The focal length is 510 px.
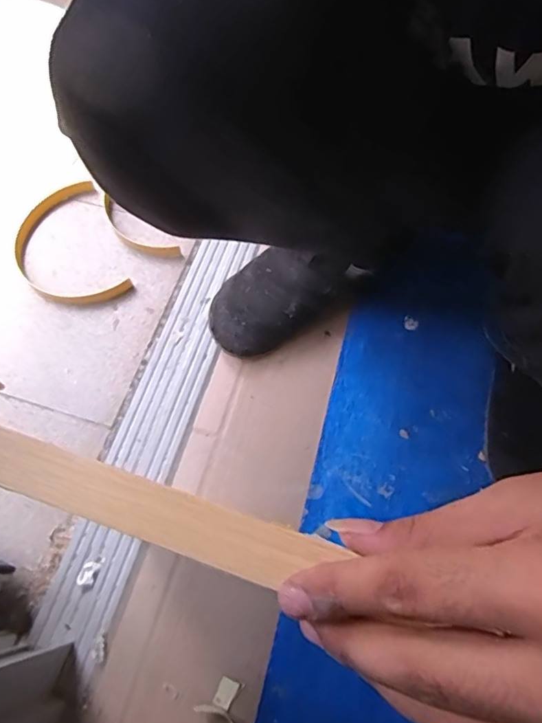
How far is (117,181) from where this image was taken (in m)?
0.247

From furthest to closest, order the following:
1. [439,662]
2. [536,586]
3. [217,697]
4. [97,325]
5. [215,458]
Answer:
1. [97,325]
2. [215,458]
3. [217,697]
4. [439,662]
5. [536,586]

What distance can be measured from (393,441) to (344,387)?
80 millimetres

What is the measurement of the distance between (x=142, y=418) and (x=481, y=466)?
1.253ft

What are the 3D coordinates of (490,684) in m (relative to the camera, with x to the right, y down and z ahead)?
(0.061, 0.089, 0.151)

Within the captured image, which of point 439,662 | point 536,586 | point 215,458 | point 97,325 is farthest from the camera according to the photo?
point 97,325

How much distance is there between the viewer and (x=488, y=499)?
0.189 m

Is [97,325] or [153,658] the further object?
[97,325]

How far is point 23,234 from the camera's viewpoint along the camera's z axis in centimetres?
72.1

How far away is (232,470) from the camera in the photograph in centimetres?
57.7

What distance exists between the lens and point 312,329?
0.622 metres

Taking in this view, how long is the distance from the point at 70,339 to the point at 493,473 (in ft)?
1.725

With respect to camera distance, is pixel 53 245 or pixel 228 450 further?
pixel 53 245

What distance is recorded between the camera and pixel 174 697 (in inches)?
19.89

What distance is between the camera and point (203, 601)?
1.742 feet

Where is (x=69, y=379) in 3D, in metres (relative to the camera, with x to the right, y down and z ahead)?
(-0.251, 0.021, 0.654)

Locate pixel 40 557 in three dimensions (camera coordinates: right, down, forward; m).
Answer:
(-0.245, 0.206, 0.579)

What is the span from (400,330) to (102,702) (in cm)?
47.6

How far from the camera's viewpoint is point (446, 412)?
1.902 ft

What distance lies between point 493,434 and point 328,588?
0.424 metres

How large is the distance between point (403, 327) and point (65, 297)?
44.3cm

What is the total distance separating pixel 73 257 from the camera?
0.714m

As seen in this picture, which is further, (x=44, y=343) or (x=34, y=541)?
(x=44, y=343)
